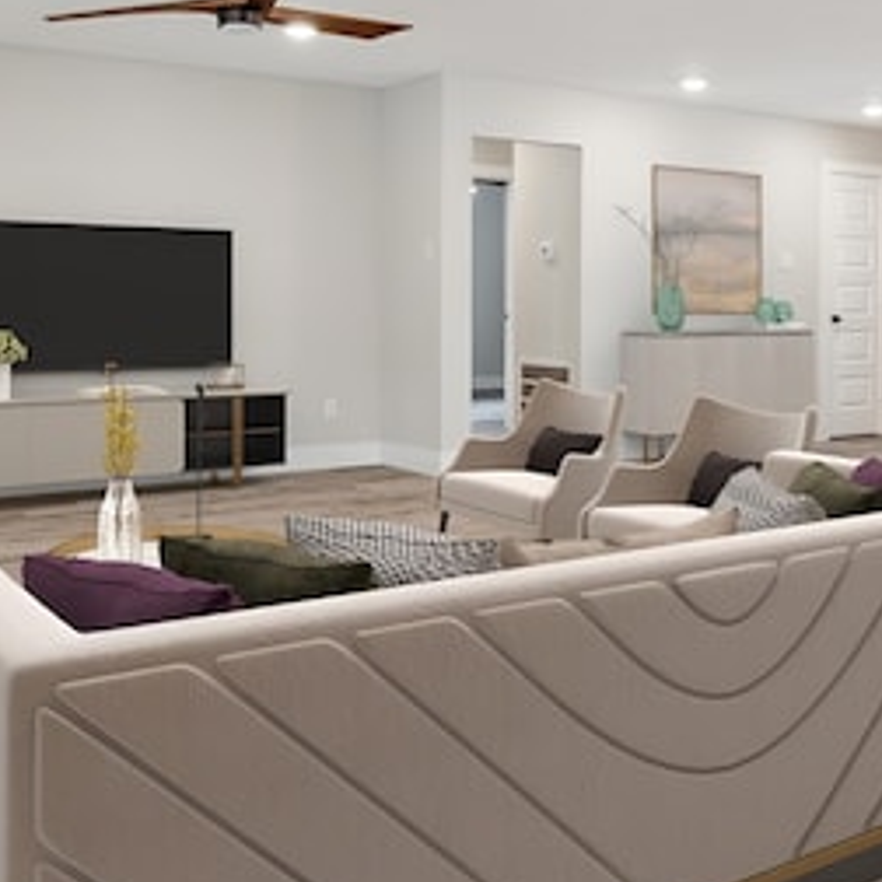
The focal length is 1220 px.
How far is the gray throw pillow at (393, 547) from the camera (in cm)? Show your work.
Endpoints: (286, 542), (503, 559)
Physical size ≈ 36.9 cm
Apparent size = √((503 - 286)² + (559 - 542)²) = 218 px
Distance = focal length · physical size / apparent size = 1220 · 36.9 / 218 = 206.5 cm
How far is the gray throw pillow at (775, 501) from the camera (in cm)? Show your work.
Endpoints: (730, 477), (819, 521)
Physical size ≈ 21.0 cm
Apparent size = √((819 - 730)² + (521 - 477)²) = 99 px
Distance = focal length · physical size / apparent size = 1220 · 21.0 / 99 = 258.8 cm
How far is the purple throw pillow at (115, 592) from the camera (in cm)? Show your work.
Endpoints: (21, 583), (235, 605)
Physical size ≈ 31.6 cm
Apparent size = √((235 - 21)² + (605 - 583)²) = 215 px
Distance = focal length · physical size / apparent size = 1220 · 31.6 / 215 = 179.3 cm
